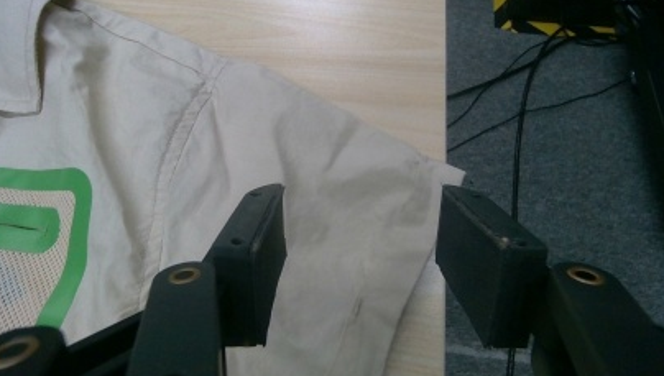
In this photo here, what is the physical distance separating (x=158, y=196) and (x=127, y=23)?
11.5 cm

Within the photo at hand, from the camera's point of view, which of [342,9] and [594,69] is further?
[594,69]

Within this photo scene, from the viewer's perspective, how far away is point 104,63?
0.195 meters

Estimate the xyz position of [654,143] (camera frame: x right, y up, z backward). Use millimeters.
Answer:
(789, 109, -875)

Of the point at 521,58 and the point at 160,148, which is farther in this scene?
the point at 521,58

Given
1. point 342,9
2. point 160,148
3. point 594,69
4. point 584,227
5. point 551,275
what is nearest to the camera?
point 551,275

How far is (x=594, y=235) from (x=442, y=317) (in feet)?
2.934

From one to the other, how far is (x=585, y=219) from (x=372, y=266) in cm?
90.9

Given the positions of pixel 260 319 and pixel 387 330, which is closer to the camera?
pixel 260 319

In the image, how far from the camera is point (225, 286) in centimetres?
7.1

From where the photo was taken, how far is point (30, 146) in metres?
0.175

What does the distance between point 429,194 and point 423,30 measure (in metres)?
0.097

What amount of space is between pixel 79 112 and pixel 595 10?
1365mm

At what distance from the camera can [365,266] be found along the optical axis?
14.8 cm

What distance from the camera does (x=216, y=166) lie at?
0.168m

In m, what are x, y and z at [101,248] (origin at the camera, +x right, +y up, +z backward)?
(-0.101, -0.027, -0.154)

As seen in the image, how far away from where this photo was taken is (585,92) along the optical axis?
0.975 meters

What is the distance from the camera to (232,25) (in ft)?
0.663

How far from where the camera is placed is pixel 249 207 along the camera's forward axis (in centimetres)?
9.0

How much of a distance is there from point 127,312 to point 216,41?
144 mm

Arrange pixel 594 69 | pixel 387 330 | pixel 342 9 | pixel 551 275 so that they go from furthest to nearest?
1. pixel 594 69
2. pixel 342 9
3. pixel 387 330
4. pixel 551 275

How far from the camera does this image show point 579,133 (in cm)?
92.8

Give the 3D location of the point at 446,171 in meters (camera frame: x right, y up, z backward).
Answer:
(0.052, 0.007, -0.163)
